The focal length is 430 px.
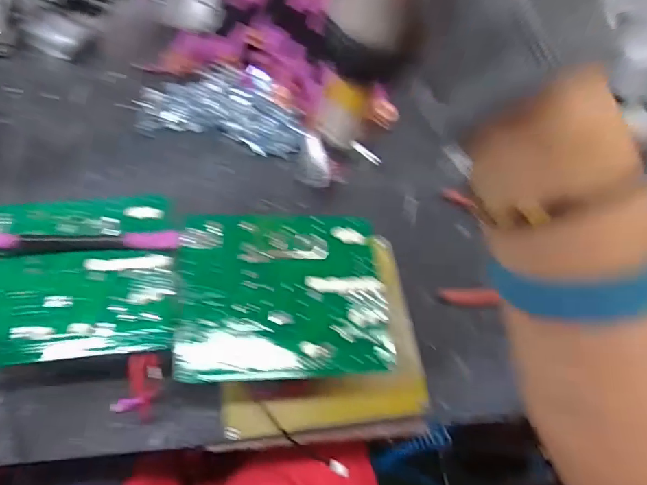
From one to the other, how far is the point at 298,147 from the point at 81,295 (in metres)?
0.249

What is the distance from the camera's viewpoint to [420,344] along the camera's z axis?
411 millimetres

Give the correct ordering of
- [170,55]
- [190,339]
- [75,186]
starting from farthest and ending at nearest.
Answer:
[170,55]
[75,186]
[190,339]

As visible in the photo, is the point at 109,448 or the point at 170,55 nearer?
the point at 109,448

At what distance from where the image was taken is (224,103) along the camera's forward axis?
0.449m

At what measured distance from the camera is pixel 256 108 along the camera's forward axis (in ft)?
1.478

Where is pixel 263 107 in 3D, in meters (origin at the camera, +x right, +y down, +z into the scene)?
(-0.066, -0.146, 0.451)

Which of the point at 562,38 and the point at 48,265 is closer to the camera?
the point at 48,265

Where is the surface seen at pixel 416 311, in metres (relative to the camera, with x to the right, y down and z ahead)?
(0.085, 0.064, 0.418)

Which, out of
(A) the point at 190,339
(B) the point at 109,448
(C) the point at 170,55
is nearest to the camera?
(A) the point at 190,339

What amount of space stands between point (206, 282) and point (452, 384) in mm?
237

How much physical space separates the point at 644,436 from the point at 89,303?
31.1cm

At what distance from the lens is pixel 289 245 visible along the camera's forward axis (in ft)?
1.072

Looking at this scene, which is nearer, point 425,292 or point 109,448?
point 109,448

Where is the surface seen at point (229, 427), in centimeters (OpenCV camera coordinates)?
(-7.6, 14.7, 33.3)

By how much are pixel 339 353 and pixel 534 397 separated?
12.7 centimetres

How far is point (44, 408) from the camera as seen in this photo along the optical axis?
11.91 inches

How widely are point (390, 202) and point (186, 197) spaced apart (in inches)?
8.24

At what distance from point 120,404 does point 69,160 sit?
0.249 metres

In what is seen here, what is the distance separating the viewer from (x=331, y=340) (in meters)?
0.309

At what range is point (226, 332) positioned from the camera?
0.295m

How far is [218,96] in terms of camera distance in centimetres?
45.2

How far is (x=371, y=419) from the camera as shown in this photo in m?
0.373
